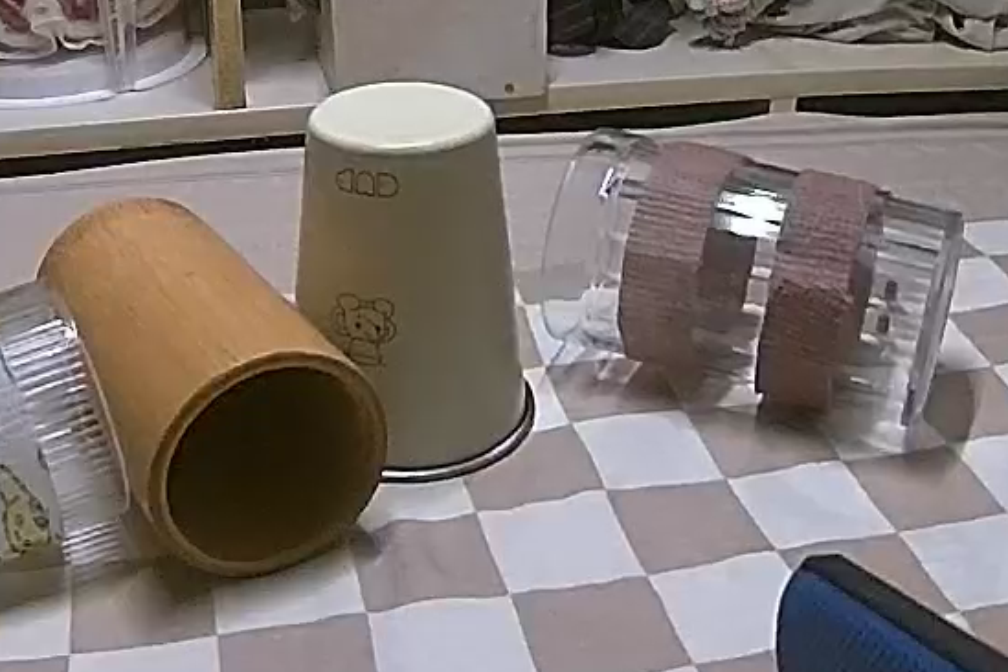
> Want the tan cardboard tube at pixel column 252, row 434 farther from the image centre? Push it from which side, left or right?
right
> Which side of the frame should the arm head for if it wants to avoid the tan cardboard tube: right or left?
right
